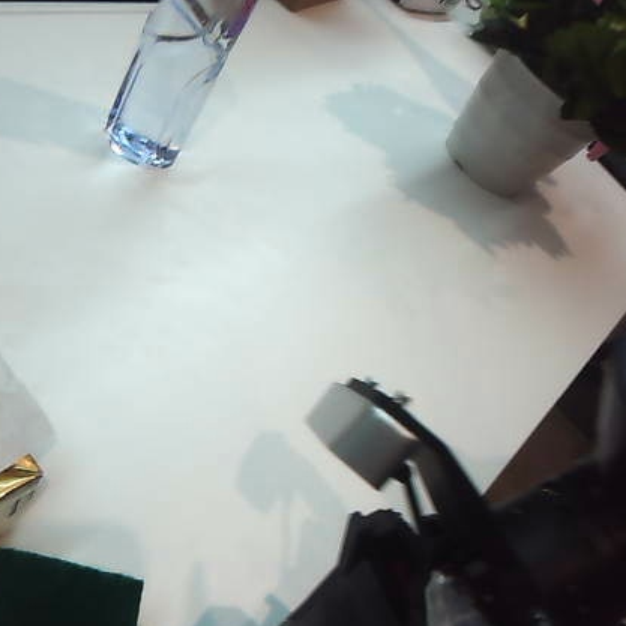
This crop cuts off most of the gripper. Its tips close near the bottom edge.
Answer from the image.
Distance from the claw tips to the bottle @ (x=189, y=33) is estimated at 43.9 centimetres.
